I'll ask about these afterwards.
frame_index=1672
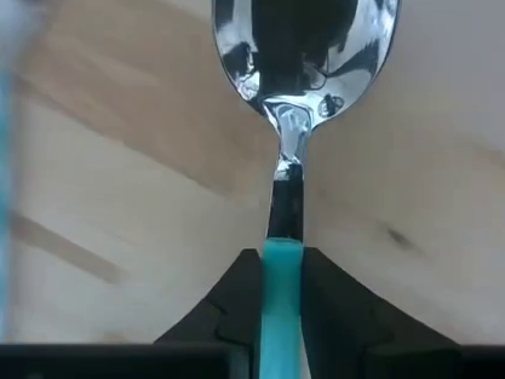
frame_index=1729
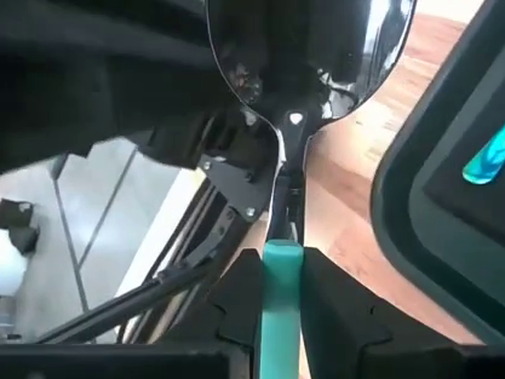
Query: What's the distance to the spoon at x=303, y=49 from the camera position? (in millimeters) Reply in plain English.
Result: Judging by eye, the spoon at x=303, y=49 is 90 millimetres from the camera.
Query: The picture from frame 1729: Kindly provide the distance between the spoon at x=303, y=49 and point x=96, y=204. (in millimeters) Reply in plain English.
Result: Taking depth into account, the spoon at x=303, y=49 and point x=96, y=204 are 2977 millimetres apart.
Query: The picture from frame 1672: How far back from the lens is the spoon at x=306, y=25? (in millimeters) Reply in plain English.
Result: The distance from the camera to the spoon at x=306, y=25 is 86 millimetres.
